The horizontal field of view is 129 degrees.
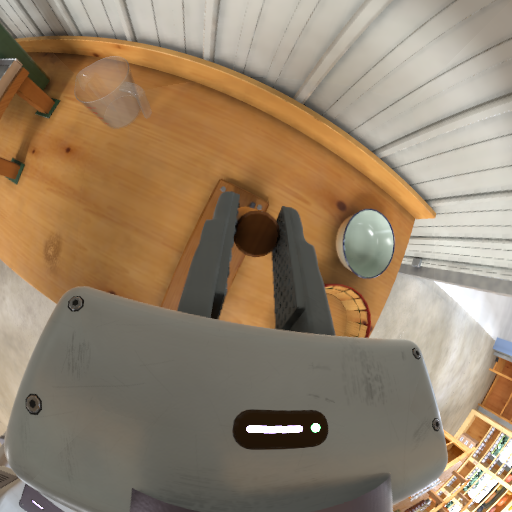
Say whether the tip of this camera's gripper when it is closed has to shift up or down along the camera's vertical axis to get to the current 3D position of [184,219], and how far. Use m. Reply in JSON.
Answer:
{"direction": "up", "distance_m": 0.043}

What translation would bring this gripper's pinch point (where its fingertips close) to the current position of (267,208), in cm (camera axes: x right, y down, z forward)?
(2.4, -6.7, 33.2)

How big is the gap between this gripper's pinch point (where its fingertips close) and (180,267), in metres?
0.344

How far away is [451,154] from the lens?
0.306 m

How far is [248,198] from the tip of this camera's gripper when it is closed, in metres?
0.331

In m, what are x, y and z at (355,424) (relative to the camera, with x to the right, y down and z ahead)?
(0.021, 0.036, 0.036)

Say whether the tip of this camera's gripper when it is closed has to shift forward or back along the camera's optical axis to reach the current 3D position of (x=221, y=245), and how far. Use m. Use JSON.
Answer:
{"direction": "back", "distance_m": 0.057}

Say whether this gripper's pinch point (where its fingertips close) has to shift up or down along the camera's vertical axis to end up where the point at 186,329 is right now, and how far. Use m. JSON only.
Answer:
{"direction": "down", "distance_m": 0.049}

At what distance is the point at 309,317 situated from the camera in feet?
0.234

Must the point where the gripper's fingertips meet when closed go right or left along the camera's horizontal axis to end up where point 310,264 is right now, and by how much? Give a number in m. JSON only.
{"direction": "right", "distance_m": 0.022}

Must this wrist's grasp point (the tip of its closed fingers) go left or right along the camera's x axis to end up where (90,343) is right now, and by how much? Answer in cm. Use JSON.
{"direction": "left", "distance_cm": 3.3}

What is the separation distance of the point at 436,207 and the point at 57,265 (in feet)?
3.362

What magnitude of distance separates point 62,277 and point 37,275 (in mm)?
93

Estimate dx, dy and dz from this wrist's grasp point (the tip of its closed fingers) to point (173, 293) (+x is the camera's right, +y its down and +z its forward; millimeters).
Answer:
(-171, 111, 303)

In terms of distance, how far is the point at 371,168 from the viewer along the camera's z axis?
488mm

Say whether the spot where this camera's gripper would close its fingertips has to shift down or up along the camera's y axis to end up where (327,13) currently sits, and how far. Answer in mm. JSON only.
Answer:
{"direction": "up", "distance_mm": 315}

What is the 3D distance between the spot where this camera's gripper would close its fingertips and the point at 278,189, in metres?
0.372

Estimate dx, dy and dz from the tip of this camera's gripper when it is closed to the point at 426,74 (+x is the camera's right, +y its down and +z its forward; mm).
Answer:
(258, -242, 52)

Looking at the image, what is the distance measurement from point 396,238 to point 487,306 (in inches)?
125.28

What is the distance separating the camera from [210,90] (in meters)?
0.441
